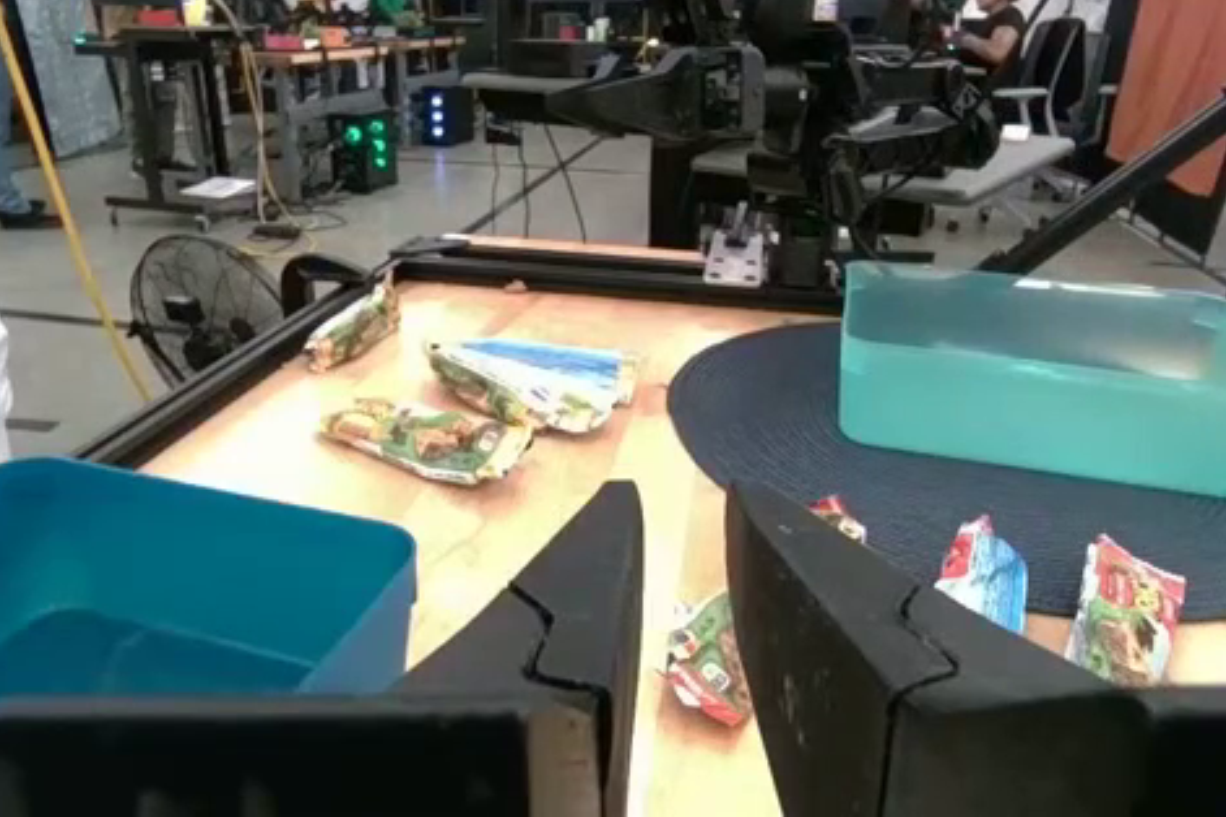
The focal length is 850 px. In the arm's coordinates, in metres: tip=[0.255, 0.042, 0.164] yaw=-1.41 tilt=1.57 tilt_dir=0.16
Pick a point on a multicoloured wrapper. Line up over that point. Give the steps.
Multicoloured wrapper: at (454, 448)
Where the gripper would land: below the image
Offset right in the image ≈ -0.088 m
Offset up in the image ≈ 0.322 m
Image right, in the arm's axes = (cos(yaw), sin(yaw)) = (cos(-1.41), sin(-1.41)) = (0.160, -0.987)
Image up, in the arm's axes = (-sin(yaw), cos(yaw)) = (0.987, 0.160)
Move = offset right × image right + offset up × image up = -0.088 × (0.160, -0.987) + 0.322 × (0.987, 0.160) = (0.304, 0.138) m
New position = tip + move = (0.255, 0.042) + (0.304, 0.138) = (0.559, 0.180) m
Length of the move = √(0.304² + 0.138²) = 0.334 m
Lined up already (within 0.02 m)? 0.334 ≥ 0.02, so no
